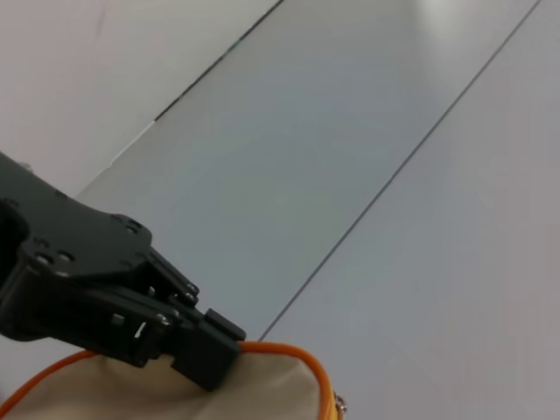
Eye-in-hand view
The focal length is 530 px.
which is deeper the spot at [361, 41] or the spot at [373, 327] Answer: spot at [361, 41]
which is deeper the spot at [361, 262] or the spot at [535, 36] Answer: spot at [535, 36]
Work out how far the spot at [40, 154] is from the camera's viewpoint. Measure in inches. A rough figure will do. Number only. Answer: 28
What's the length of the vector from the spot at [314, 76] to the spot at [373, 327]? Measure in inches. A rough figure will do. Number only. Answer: 15
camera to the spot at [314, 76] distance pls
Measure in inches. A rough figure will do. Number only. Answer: 30
